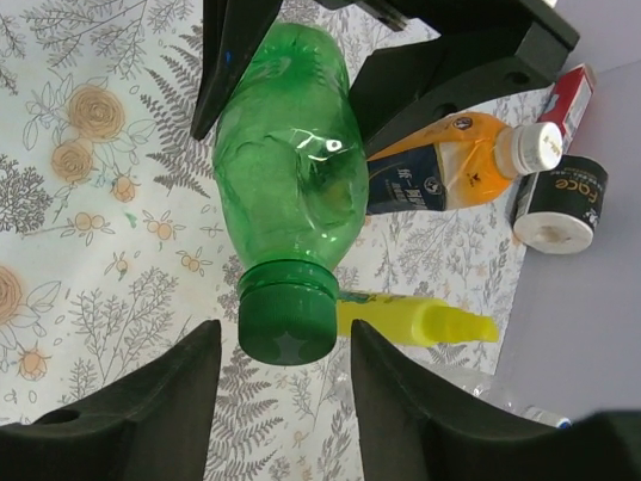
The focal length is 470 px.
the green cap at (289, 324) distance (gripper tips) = 1.7 cm
